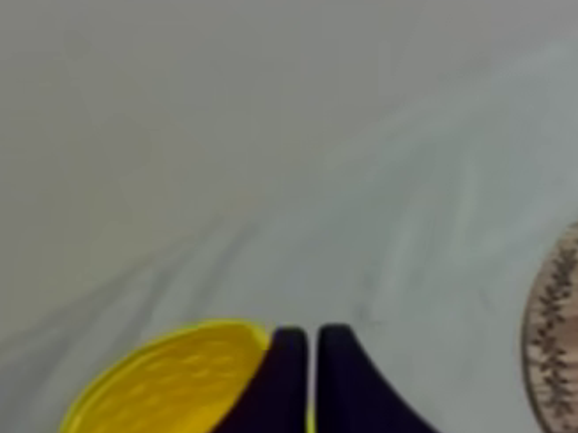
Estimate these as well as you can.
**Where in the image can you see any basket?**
column 151, row 410

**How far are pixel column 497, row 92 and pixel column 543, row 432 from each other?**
Roughly 388mm

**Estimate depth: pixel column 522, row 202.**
Roughly 641mm

